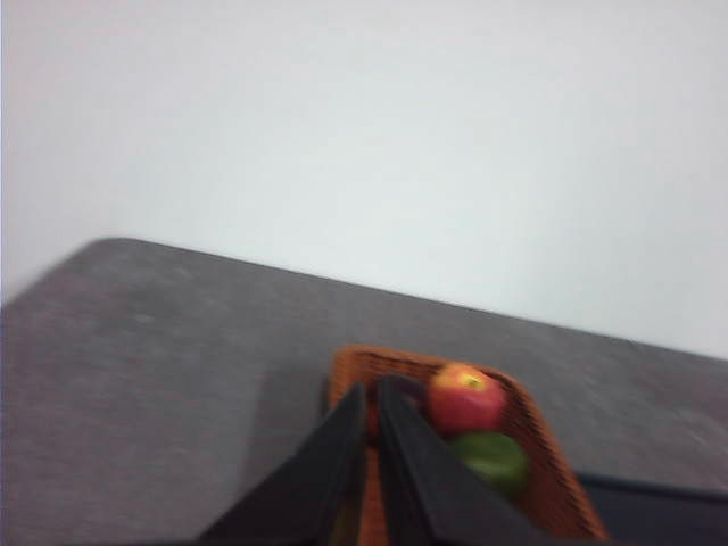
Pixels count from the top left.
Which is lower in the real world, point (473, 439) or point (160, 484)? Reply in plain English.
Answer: The one that's lower is point (160, 484).
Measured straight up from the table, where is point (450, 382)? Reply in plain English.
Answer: Point (450, 382) is 2.9 inches above the table.
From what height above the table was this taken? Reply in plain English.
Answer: The lens's height over the table is 12.3 inches.
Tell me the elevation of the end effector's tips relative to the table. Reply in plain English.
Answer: The tool tip's height over the table is 9.5 inches.
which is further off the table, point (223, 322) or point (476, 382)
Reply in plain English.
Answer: The one that's higher is point (476, 382).
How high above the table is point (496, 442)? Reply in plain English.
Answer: Point (496, 442) is 2.5 inches above the table.
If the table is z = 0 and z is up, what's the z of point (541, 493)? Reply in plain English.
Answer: Relative to the table, the height of point (541, 493) is 1.6 inches.
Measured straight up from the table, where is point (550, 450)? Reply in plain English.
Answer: Point (550, 450) is 2.4 inches above the table.
